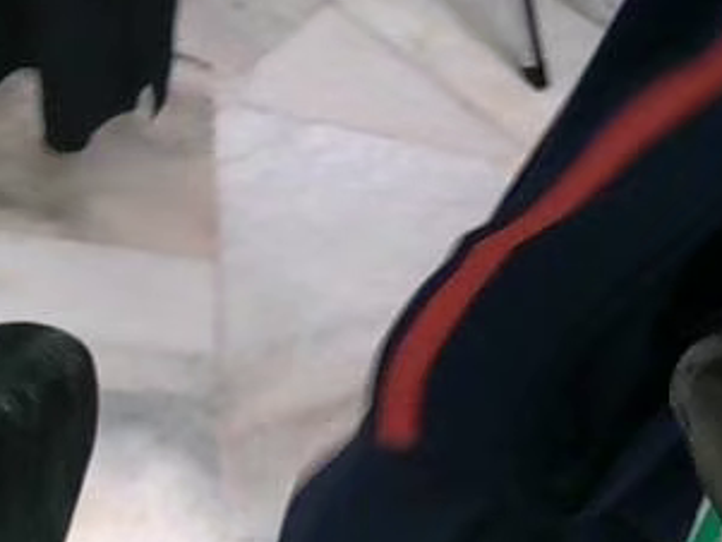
**Does the spot at [255, 257] appear closer to the camera than the spot at [380, 49] in this picture? Return JSON.**
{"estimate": true}

**How far does the camera sit from the spot at [61, 476] (cm)? Return JSON.**
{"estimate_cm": 9.0}

**Is the spot at [384, 125] farther from the camera than the spot at [195, 372]? Return JSON.**
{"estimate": true}

**the depth at the spot at [217, 111] (cm)? Return JSON.**
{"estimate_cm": 107.8}

**Camera-to-spot at [452, 92] range (cm)? Return JSON.**
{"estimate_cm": 114.8}

